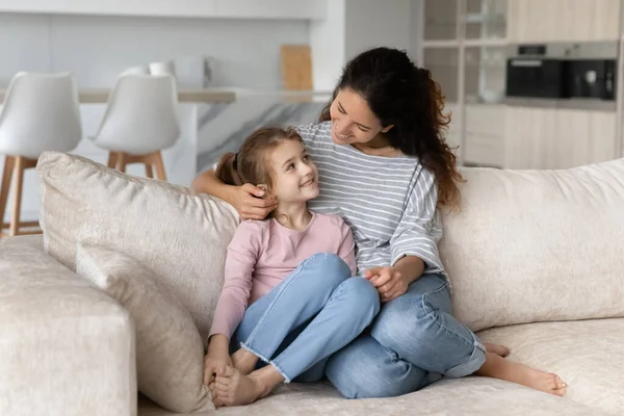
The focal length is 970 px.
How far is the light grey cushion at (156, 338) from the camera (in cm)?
172.9
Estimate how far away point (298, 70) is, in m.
6.980
